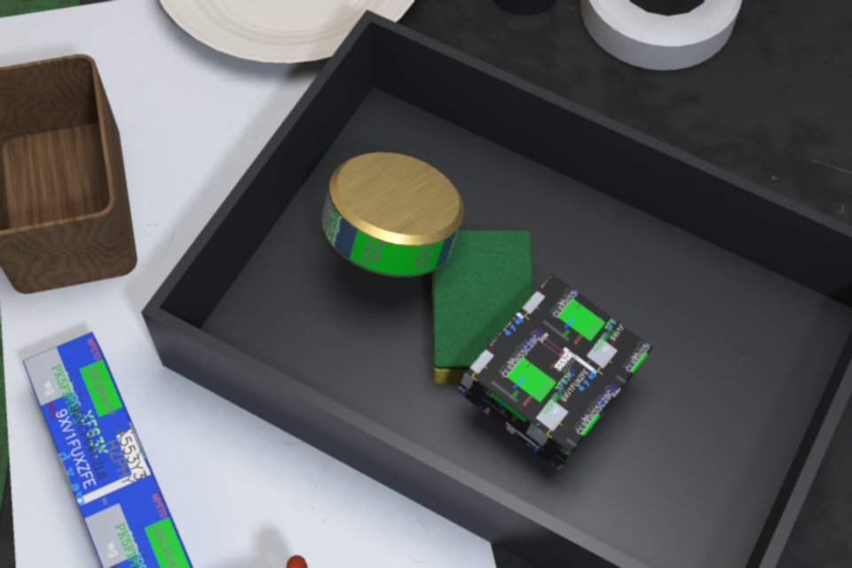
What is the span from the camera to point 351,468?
2.581 feet

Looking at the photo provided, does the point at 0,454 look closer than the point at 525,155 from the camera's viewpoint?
No

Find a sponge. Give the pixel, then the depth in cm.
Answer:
[477, 296], 80.8 cm

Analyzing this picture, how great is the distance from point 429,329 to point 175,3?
0.313 m

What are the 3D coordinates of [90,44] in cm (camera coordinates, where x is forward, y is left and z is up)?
(93.8, 24.4, 17.4)

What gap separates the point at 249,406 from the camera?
793mm

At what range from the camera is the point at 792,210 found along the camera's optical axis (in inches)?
31.06

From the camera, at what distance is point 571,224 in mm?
866

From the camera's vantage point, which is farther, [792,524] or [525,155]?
[525,155]

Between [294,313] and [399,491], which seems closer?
[399,491]

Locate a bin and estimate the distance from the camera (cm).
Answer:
(61, 177), 88.0 cm

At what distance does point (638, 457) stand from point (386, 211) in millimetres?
215

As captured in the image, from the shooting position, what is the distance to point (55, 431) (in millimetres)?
757

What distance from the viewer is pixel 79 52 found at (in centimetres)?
93.4

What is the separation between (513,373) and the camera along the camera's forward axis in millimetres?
750

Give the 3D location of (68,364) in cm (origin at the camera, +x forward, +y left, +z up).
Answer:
(77.8, 21.6, -4.8)

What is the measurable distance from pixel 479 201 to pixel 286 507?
246 millimetres

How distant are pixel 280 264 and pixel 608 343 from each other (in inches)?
8.84

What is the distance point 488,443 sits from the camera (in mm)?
792
